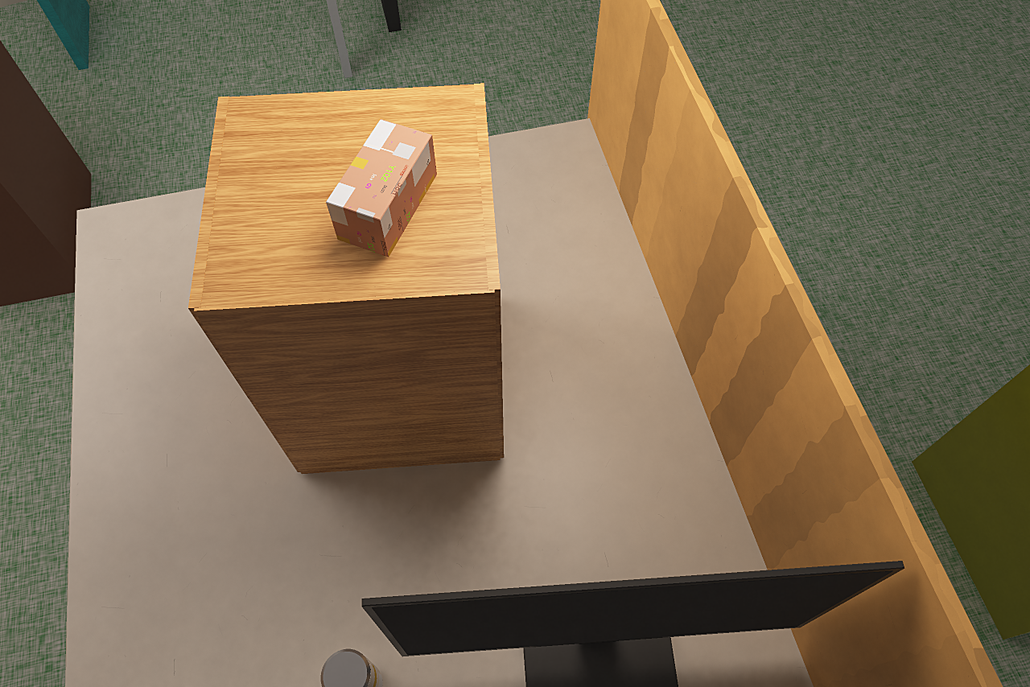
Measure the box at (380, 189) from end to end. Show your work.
Real span ≈ 14.9 cm
Endpoints: (349, 243), (415, 130)
Span in the image = √((415 - 349)² + (243 - 130)²) = 131 px
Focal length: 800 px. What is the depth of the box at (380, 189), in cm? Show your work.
Depth = focal length × real span / span in the image = 800 × 14.9 / 131 = 91.0 cm
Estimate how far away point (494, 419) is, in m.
1.192
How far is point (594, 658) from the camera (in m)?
1.179
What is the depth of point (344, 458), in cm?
127.9
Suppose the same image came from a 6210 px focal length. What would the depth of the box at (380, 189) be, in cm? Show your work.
Depth = focal length × real span / span in the image = 6210 × 14.9 / 131 = 706.3 cm
